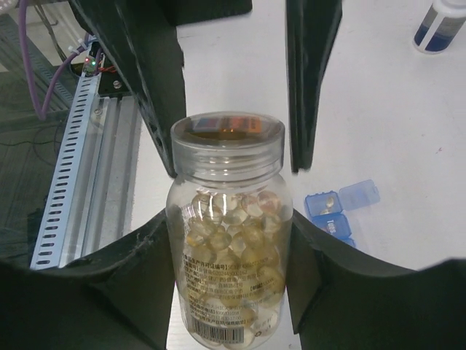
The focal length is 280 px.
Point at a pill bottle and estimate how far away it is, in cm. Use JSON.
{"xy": [228, 209], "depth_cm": 9.3}
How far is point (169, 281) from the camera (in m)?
0.118
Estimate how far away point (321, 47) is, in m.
0.089
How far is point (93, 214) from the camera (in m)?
0.377
